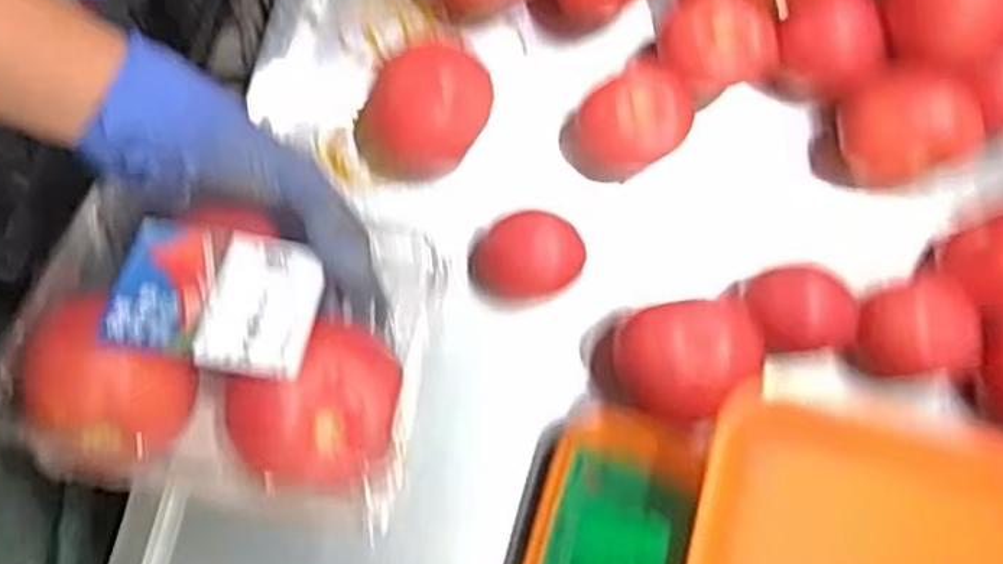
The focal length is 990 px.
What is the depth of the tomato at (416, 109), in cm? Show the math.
Endpoints: (424, 37), (424, 182)
Physical size: about 8.4 cm
Size in pixels = 182 - 37 = 145 px
Distance = focal length * physical size / size in pixels = 990 * 8.4 / 145 = 57.4 cm
